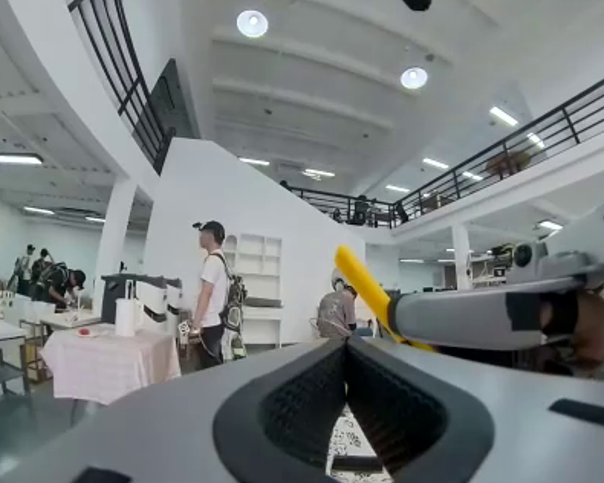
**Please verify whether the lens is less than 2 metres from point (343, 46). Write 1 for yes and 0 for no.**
0

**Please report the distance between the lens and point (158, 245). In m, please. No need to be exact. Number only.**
3.38

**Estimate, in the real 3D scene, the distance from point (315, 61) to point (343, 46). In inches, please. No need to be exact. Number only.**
27

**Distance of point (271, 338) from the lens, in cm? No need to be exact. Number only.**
340

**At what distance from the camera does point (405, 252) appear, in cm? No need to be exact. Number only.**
715

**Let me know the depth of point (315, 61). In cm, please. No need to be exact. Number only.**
425

